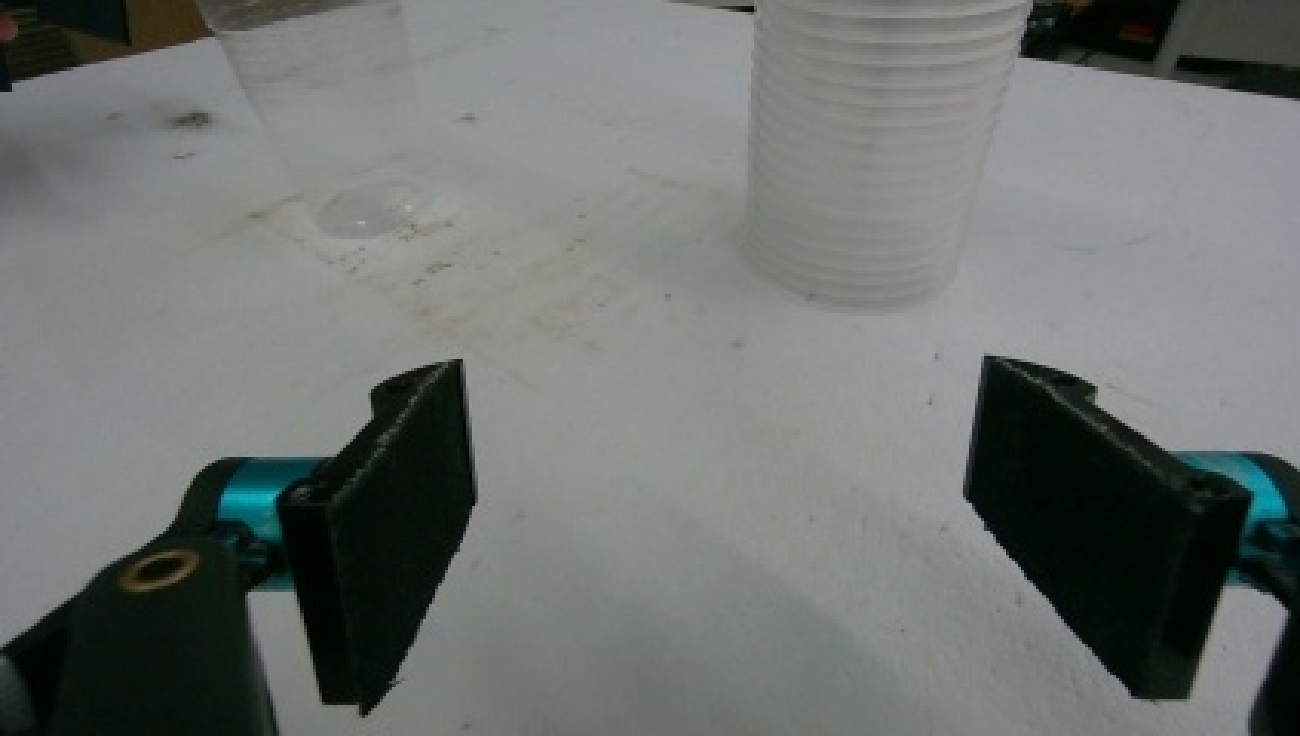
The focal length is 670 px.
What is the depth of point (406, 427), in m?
0.081
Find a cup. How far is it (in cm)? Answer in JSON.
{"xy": [317, 53], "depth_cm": 20.7}
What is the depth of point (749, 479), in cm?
15.5
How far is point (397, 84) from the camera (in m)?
0.231
